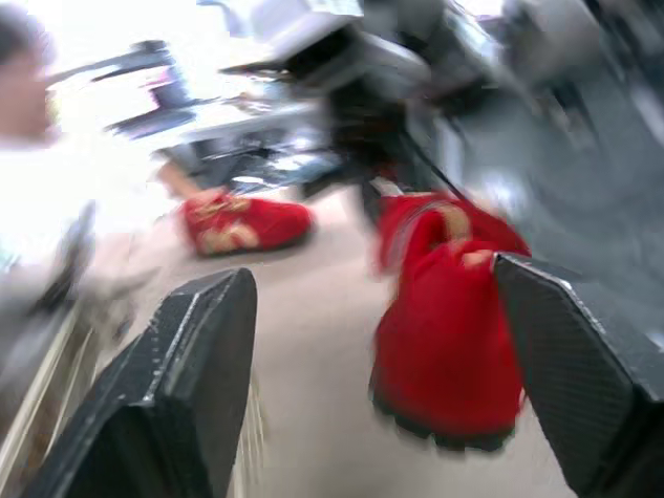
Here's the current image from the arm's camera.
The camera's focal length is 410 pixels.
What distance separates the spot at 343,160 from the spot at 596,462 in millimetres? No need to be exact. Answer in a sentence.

The real-world distance between the spot at 343,160 and the spot at 596,462 is approximately 213 millimeters.

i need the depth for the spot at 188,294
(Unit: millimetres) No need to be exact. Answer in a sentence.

The range from the camera to the spot at 188,294 is 75 millimeters.

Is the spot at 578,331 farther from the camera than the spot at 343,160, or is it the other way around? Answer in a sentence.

Between the spot at 343,160 and the spot at 578,331, the one that lies farther from the camera is the spot at 343,160.

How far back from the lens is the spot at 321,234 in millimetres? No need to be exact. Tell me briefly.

The camera depth at the spot at 321,234 is 496 millimeters.

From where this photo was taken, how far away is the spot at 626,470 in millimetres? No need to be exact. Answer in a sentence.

The estimated depth of the spot at 626,470 from the camera is 61 millimeters.

